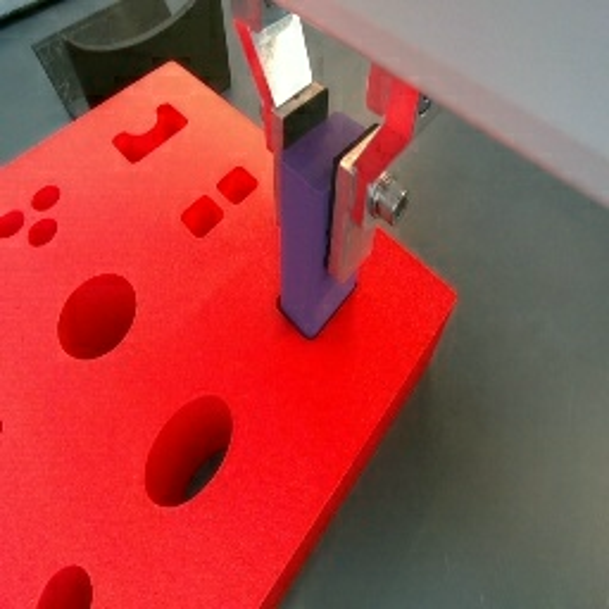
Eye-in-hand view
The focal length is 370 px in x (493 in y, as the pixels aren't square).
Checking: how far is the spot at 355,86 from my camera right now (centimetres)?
Looks like 32.9 cm.
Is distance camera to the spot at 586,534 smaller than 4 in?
no
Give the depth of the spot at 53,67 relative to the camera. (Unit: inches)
Its depth is about 12.0 in.
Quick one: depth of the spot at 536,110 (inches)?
Roughly 2.5 in.
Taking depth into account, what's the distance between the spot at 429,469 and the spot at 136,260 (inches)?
Looks like 6.5 in.
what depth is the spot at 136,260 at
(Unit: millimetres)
It's about 184 mm away.
